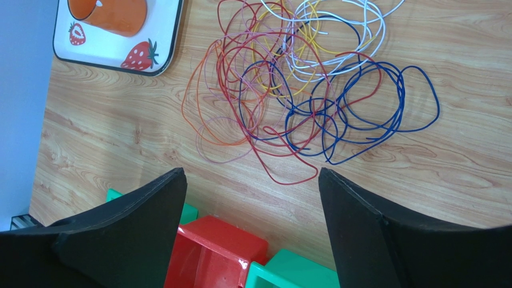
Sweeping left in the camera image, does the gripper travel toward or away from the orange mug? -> toward
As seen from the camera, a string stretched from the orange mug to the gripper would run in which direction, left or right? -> right
